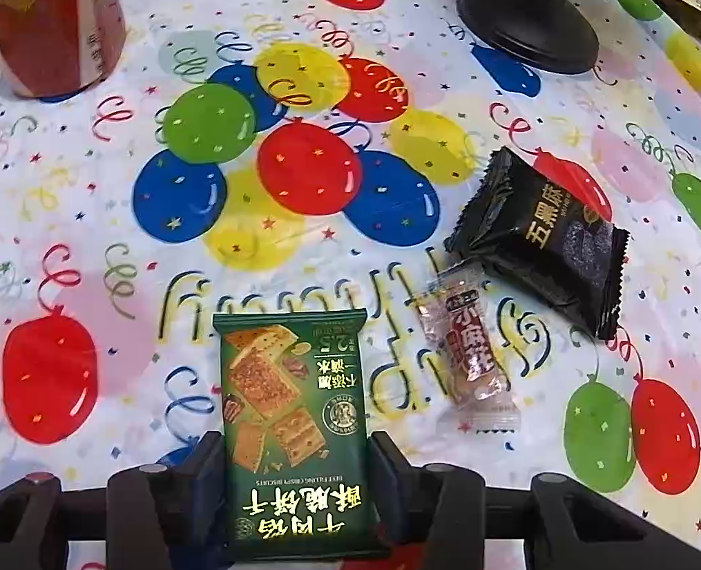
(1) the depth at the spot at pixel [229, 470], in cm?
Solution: It's 14.4 centimeters away.
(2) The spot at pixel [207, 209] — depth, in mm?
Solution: Close to 206 millimeters.
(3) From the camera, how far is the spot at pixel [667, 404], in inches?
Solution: Its depth is about 7.4 inches.
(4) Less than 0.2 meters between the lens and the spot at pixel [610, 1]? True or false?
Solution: False
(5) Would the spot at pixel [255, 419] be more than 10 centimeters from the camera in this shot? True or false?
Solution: True
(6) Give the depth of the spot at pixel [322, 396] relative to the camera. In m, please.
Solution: It's 0.158 meters away.
